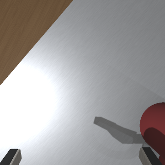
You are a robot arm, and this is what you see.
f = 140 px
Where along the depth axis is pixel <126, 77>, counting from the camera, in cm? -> The image puts pixel <126, 77> at a depth of 19.9 cm.
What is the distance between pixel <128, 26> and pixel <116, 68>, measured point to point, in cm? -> The distance of pixel <128, 26> from pixel <116, 68> is about 6.6 cm.
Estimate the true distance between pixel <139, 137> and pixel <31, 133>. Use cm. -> A string stretched from pixel <139, 137> to pixel <31, 133> would measure 15.8 cm.
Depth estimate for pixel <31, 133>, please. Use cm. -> The camera is separated from pixel <31, 133> by 20.3 cm.
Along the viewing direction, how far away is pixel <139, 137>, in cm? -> The depth of pixel <139, 137> is 19.3 cm.
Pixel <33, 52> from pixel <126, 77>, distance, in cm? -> Pixel <33, 52> and pixel <126, 77> sit about 14.4 cm from each other.
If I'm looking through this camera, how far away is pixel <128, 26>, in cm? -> From where the picture was taken, pixel <128, 26> is about 20.3 cm away.
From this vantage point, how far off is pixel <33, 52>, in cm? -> Pixel <33, 52> sits 21.0 cm from the camera.
